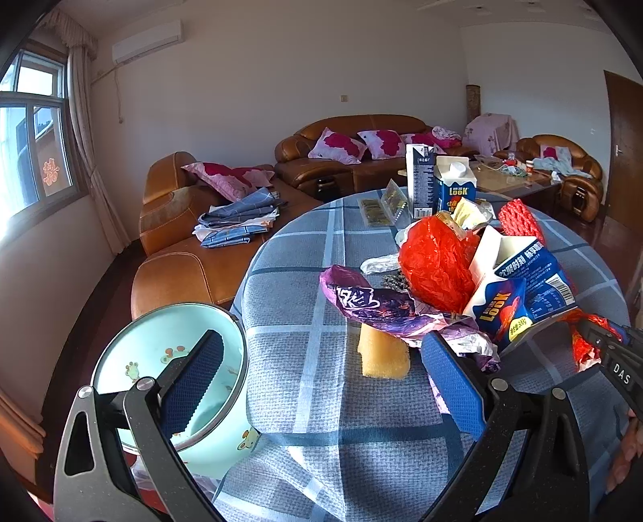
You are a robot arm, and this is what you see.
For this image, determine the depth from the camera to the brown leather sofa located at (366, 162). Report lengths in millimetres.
About 2095 mm.
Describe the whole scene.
This is a living room with brown leather seating, pink and white cushions, and an air conditioner high on the wall. In the foreground, a table with a blue checked cloth is cluttered with opened packaging, boxes and plastic bags, and a pale green bin stands beside it. Black gripper jaws with blue pads reach in from the bottom of the view.
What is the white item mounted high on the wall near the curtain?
An air conditioner
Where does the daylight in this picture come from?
It comes in through the window on the left side.
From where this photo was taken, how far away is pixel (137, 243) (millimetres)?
About 2165 mm.
